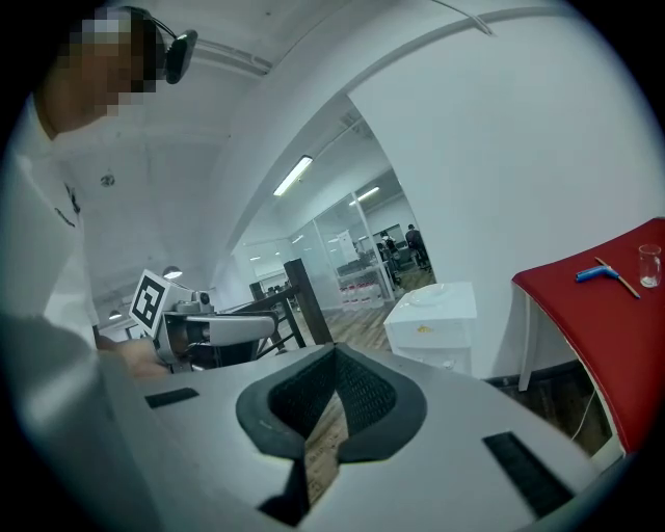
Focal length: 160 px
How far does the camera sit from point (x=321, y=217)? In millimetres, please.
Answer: roughly 3929 mm
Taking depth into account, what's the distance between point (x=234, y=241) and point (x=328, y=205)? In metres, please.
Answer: roughly 2.236 m
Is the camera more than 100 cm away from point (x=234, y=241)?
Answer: yes
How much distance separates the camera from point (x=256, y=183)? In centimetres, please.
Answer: roughly 153.7 cm
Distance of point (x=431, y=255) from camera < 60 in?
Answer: yes
